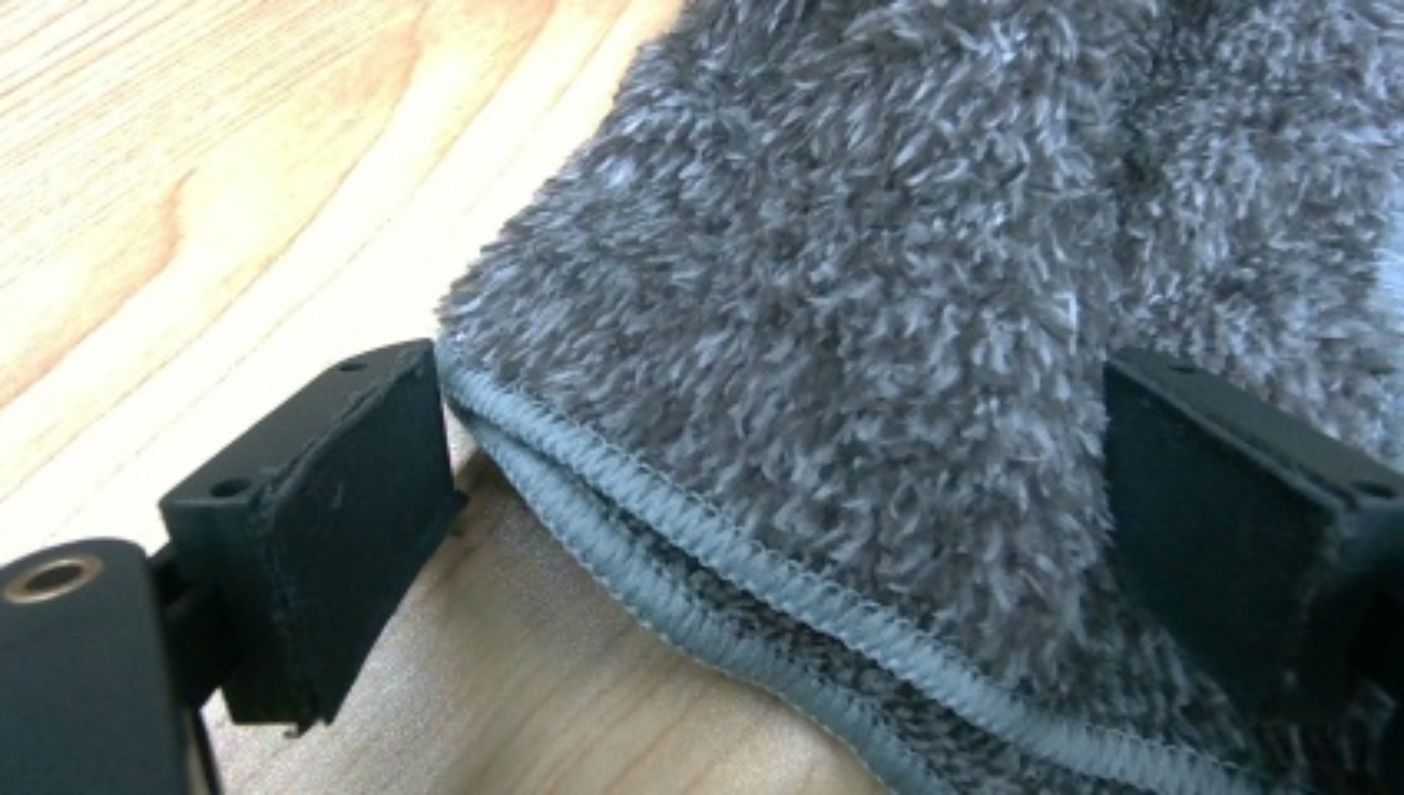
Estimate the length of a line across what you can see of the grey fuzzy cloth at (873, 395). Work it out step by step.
Real span ≈ 12.4 cm
Edge pixels: (451, 395), (1389, 395)
Apparent span = 1389 - 451 = 938 px
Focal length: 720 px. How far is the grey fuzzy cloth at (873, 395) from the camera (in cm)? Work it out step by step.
Depth = focal length · real span / apparent span = 720 · 12.4 / 938 = 9.5 cm
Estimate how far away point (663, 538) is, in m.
0.085
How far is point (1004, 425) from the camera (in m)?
0.093
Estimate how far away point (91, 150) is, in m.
0.123
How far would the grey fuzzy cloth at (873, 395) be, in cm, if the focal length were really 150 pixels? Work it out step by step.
Depth = focal length · real span / apparent span = 150 · 12.4 / 938 = 2.0 cm
